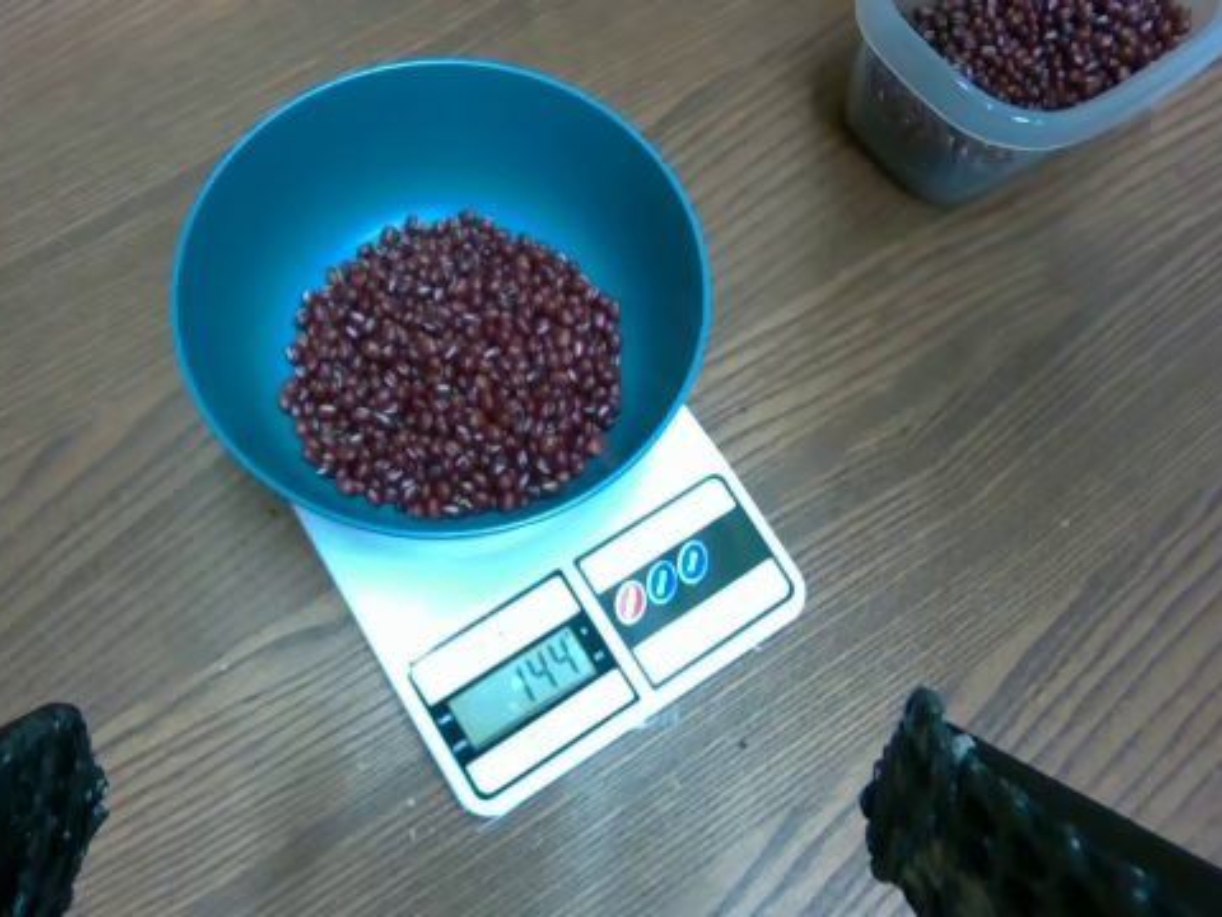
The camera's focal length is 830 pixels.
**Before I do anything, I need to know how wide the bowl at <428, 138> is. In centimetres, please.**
Roughly 16.8 cm.

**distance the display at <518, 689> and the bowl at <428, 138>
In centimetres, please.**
Roughly 20.7 cm.

